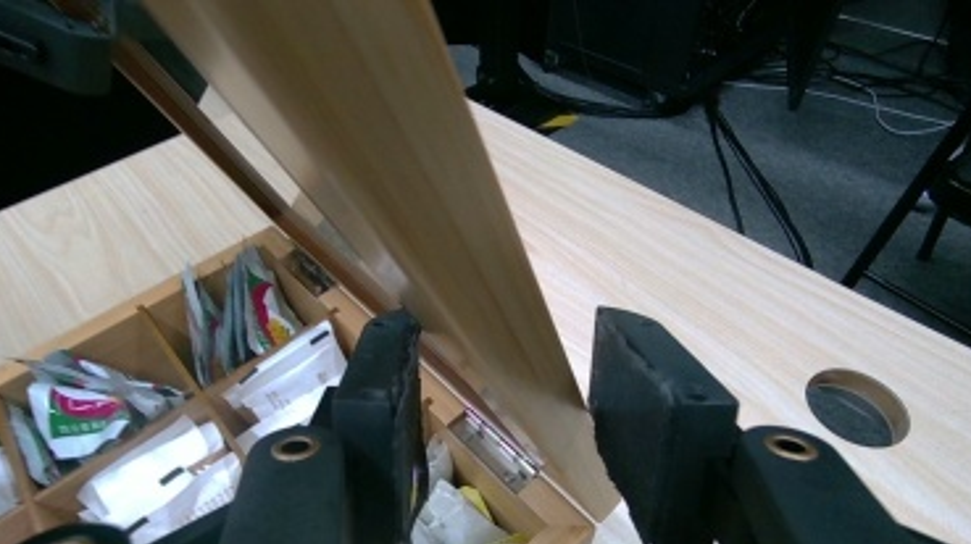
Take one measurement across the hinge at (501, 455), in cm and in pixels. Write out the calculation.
Physical span ≈ 3.5 cm
Edge pixels: (464, 418), (528, 481)
Span in pixels = √((528 − 464)² + (481 − 418)²) = 90 px
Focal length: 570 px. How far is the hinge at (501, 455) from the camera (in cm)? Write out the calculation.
Distance = focal length × physical span / span in pixels = 570 × 3.5 / 90 = 22.2 cm
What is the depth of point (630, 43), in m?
1.57
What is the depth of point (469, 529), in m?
0.23
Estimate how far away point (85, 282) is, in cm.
40.3
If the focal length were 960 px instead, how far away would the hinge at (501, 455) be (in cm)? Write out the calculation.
Distance = focal length × physical span / span in pixels = 960 × 3.5 / 90 = 37.3 cm
